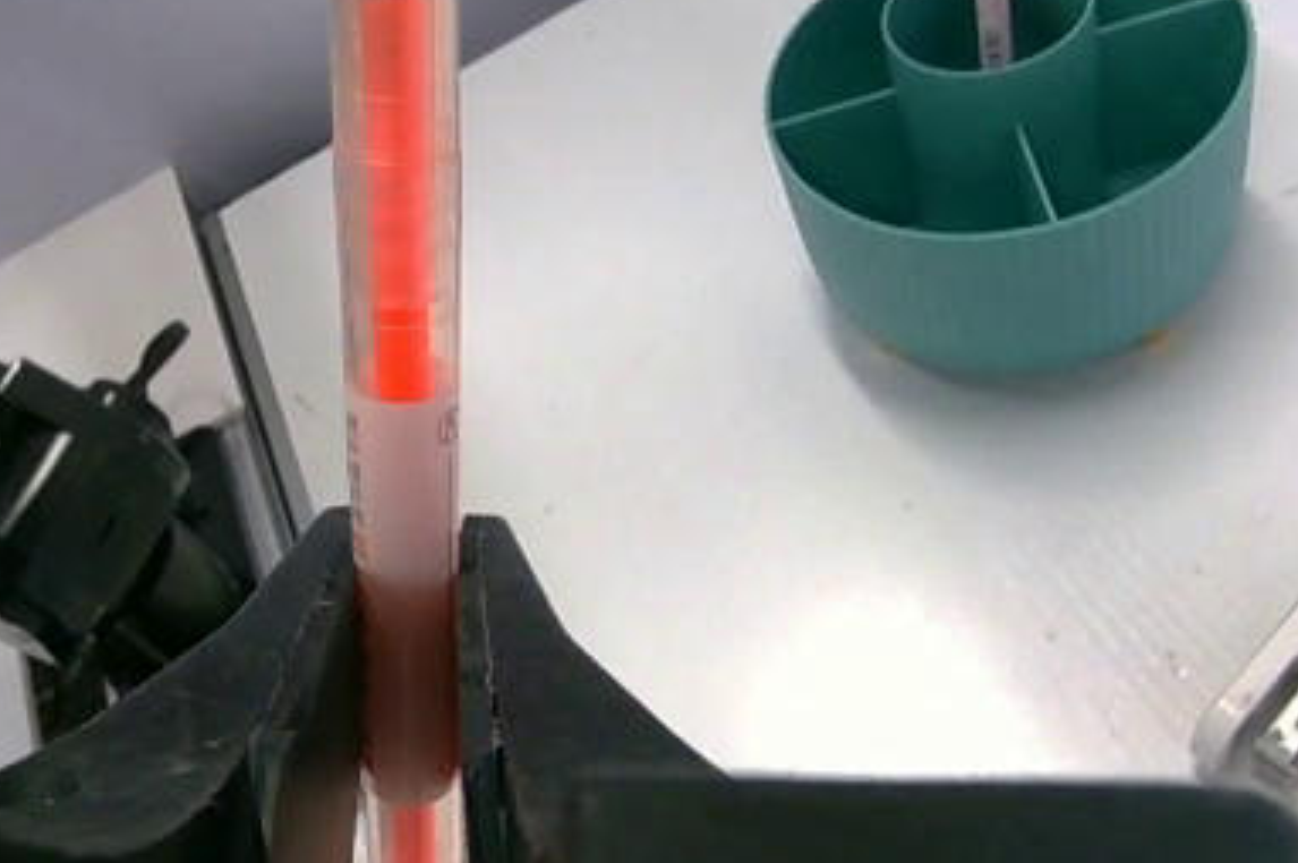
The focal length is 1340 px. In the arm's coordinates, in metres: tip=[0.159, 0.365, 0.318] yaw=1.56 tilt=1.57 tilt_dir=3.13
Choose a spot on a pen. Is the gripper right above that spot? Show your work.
Pen: at (392, 1)
Where the gripper would land: (412, 545)
Gap right in the image ≈ 0.027 m
Gap up in the image ≈ 0.003 m
Image right, in the arm's axes = (cos(yaw), sin(yaw)) = (cos(1.56), sin(1.56)) = (0.011, 1.000)
Image up, in the arm's axes = (-sin(yaw), cos(yaw)) = (-1.000, 0.011)
Move = gap right × image right + gap up × image up = 0.027 × (0.011, 1.000) + 0.003 × (-1.000, 0.011) = (-0.003, 0.027) m
Goal = tip + move = (0.159, 0.365) + (-0.003, 0.027) = (0.156, 0.392) m
Length of the move = √((-0.003)² + 0.027²) = 0.027 m
Lined up (within 0.02 m)? 0.027 ≥ 0.02, so no
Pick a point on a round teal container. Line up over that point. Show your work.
Round teal container: at (1027, 181)
Where the gripper would land: (412, 545)
Gap right in the image ≈ 0.107 m
Gap up in the image ≈ 0.231 m
Image right, in the arm's axes = (cos(yaw), sin(yaw)) = (cos(1.56), sin(1.56)) = (0.011, 1.000)
Image up, in the arm's axes = (-sin(yaw), cos(yaw)) = (-1.000, 0.011)
Move = gap right × image right + gap up × image up = 0.107 × (0.011, 1.000) + 0.231 × (-1.000, 0.011) = (-0.230, 0.110) m
Goal = tip + move = (0.159, 0.365) + (-0.230, 0.110) = (-0.071, 0.475) m
Length of the move = √((-0.230)² + 0.110²) = 0.255 m
Lined up already (within 0.02 m)? 0.255 ≥ 0.02, so no
